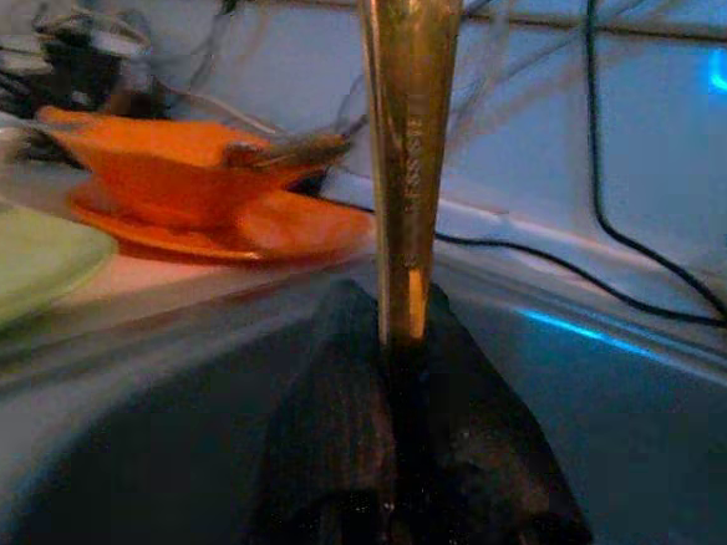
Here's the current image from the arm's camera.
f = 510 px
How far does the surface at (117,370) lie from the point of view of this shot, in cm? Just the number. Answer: 19.1
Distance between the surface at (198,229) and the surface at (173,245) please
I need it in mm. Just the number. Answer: 65
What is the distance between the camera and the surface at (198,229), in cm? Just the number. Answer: 36.1
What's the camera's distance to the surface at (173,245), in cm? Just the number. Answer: 29.8
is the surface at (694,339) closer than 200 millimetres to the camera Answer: nope
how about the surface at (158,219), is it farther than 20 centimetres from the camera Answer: yep
